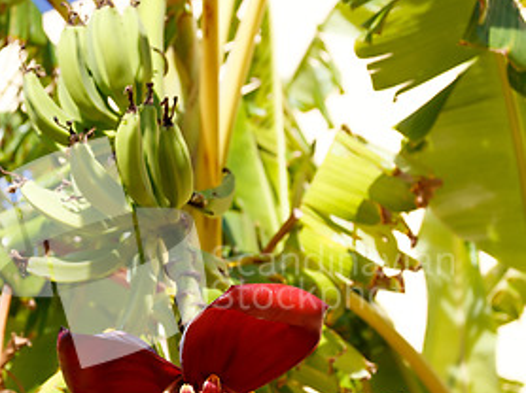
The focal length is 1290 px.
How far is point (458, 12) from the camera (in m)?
1.62
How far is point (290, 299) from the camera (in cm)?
110.0
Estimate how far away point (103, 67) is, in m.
1.33
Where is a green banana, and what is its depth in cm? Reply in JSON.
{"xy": [152, 140], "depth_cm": 126.0}
